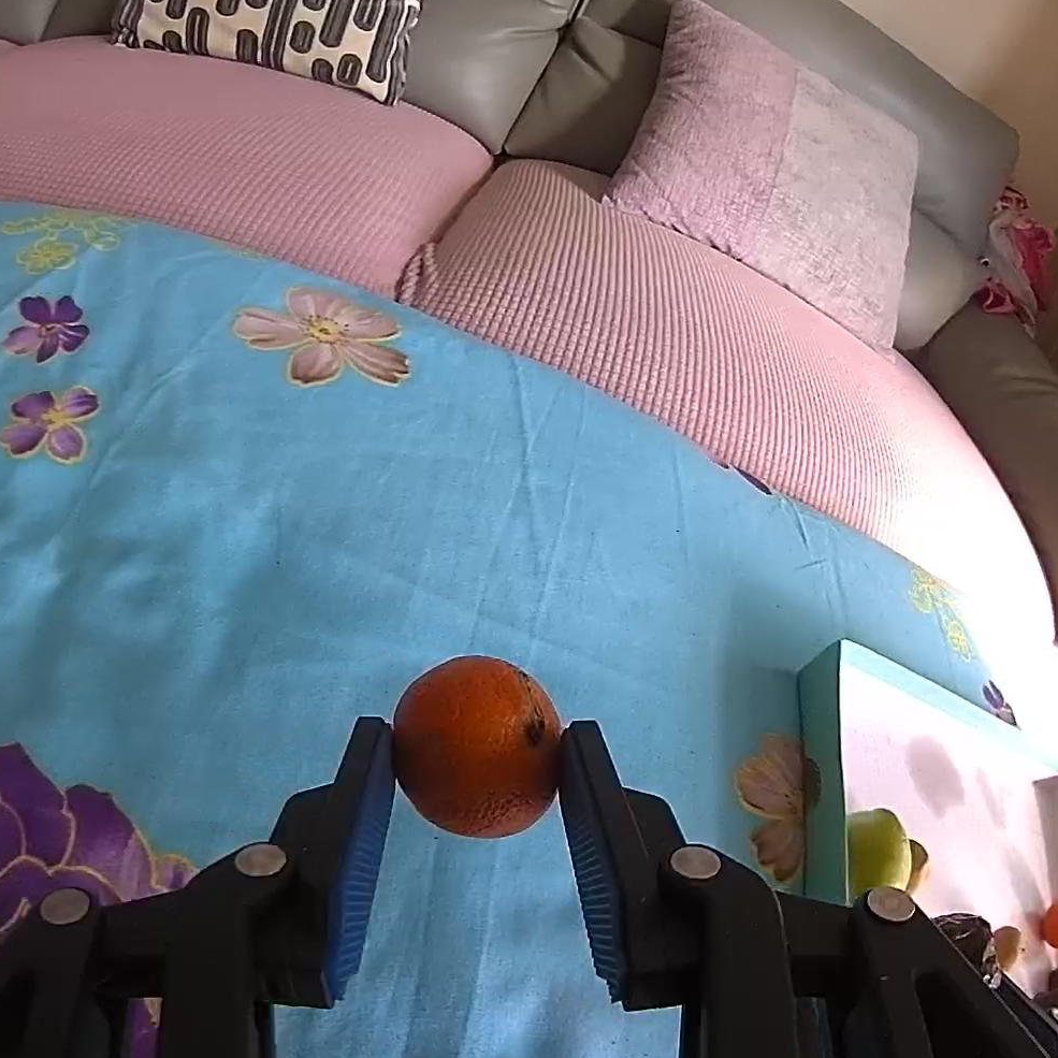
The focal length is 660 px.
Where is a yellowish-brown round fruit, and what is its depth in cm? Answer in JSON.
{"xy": [472, 728], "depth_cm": 11.0}
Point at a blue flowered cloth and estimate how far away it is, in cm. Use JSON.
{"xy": [48, 554], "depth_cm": 18.8}
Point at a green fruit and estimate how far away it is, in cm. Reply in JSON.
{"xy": [878, 850], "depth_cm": 19.4}
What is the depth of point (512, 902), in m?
0.179
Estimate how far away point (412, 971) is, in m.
0.156
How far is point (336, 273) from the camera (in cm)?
39.6
